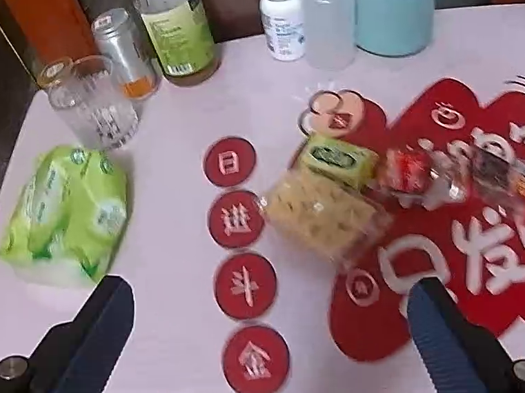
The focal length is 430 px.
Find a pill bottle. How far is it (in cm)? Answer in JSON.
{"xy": [281, 15], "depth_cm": 45.2}
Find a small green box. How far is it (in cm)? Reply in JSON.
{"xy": [338, 159], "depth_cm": 39.7}
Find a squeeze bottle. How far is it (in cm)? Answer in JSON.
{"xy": [326, 22], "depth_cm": 44.2}
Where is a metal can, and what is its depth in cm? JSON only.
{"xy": [124, 49], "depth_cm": 44.9}
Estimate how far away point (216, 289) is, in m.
0.360
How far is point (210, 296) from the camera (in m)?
0.357
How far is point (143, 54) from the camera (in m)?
0.472
